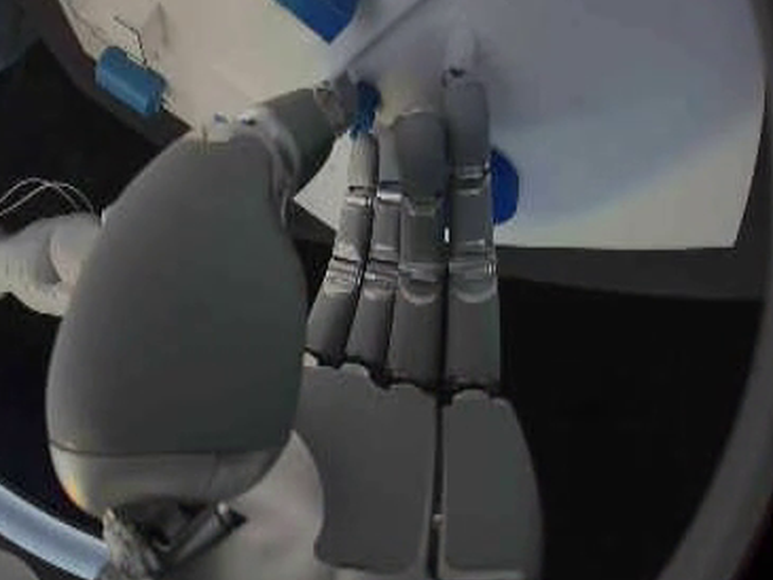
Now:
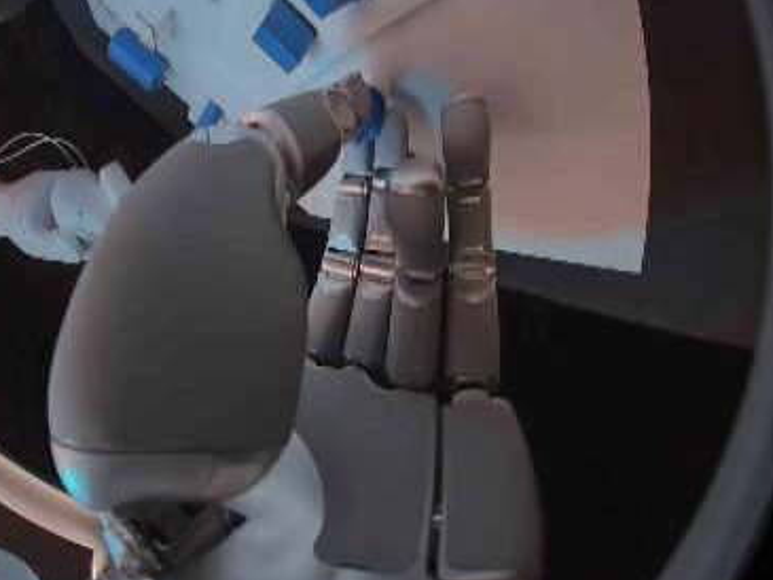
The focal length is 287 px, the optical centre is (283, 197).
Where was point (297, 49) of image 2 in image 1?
[344, 1]
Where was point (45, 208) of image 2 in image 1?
[47, 259]
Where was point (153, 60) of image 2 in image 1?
[147, 79]
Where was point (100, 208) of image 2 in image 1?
hidden
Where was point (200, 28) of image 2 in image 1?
[195, 23]
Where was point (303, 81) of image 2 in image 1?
[344, 64]
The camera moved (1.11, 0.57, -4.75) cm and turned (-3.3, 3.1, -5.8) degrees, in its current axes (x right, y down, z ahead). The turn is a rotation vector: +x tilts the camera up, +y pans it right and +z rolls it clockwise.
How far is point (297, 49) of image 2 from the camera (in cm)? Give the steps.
In image 1: (344, 1)
Lens distortion: too large to triangulate
Depth ≈ 11.1 cm
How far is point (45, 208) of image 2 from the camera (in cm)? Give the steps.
In image 1: (47, 259)
Lens distortion: too large to triangulate
Depth ≈ 34.6 cm
